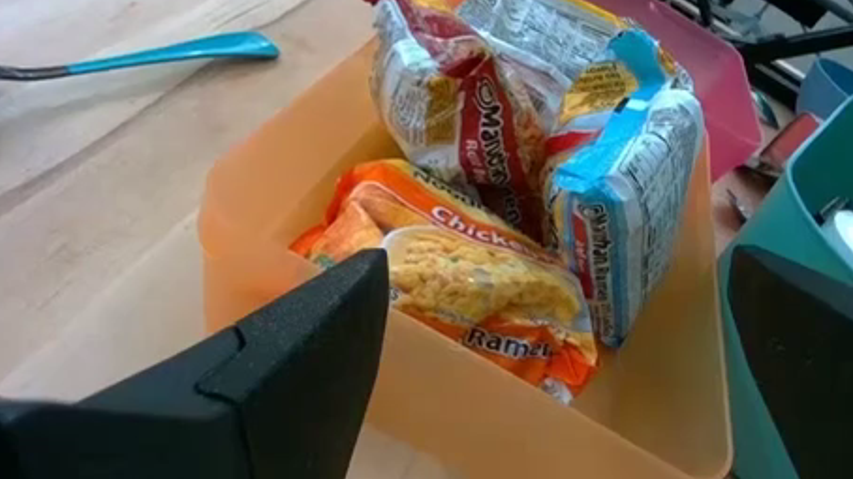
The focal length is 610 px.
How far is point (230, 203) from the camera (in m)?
0.193
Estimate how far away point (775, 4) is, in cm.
114.2
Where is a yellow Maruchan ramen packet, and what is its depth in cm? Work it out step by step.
Position in the image: (481, 282)
Opposite edges: (336, 197), (594, 344)
Size in the image = sqrt((594 - 336)^2 + (344 - 197)^2) = 297 px
Physical size: about 11.4 cm
Depth = focal length * physical size / size in the image = 610 * 11.4 / 297 = 23.4 cm
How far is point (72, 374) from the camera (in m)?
0.186
